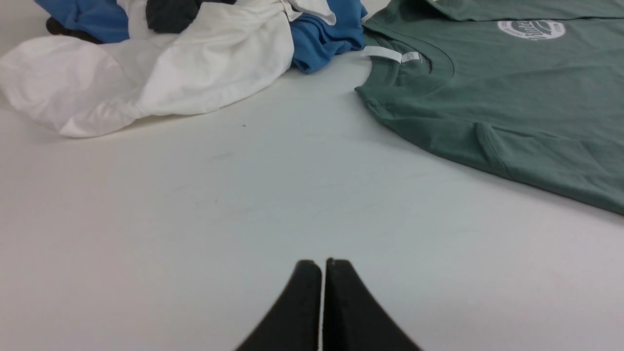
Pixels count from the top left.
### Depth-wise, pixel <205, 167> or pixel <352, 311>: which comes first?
Pixel <352, 311>

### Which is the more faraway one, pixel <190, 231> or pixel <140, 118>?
Pixel <140, 118>

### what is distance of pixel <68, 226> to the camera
0.320 meters

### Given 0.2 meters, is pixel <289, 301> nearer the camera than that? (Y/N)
Y

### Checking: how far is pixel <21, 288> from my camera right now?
0.279 meters

